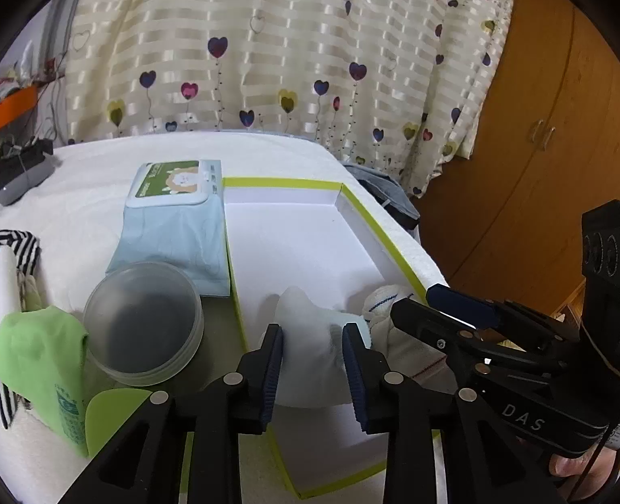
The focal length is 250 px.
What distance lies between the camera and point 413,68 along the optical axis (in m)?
0.611

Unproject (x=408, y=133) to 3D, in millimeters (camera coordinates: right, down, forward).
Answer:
(366, -449, 809)

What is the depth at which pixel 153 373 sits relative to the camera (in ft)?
0.268

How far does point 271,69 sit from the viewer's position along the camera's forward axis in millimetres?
529

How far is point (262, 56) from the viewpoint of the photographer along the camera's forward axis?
481 mm

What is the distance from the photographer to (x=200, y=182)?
175mm

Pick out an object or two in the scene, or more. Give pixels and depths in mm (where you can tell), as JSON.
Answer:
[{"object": "pale blue wet-wipe pack", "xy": [177, 219], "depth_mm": 147}, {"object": "frosted round plastic jar", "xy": [143, 324], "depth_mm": 102}, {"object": "pale blue-white cotton sock", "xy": [311, 336], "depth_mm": 118}, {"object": "crumpled green cloth", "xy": [36, 348]}]

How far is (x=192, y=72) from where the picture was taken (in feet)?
1.506

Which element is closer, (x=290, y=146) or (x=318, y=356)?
(x=318, y=356)

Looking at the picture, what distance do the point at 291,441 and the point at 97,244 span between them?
0.245 m

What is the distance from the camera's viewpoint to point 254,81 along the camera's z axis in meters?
0.520

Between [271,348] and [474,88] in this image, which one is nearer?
[271,348]

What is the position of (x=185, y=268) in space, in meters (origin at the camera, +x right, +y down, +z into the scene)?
(-0.081, 0.010, 0.148)

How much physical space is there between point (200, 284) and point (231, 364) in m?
0.057

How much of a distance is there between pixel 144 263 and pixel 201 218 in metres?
0.053

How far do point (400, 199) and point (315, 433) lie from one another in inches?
28.00

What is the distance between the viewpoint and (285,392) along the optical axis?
11.0 centimetres

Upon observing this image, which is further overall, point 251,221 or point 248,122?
point 248,122
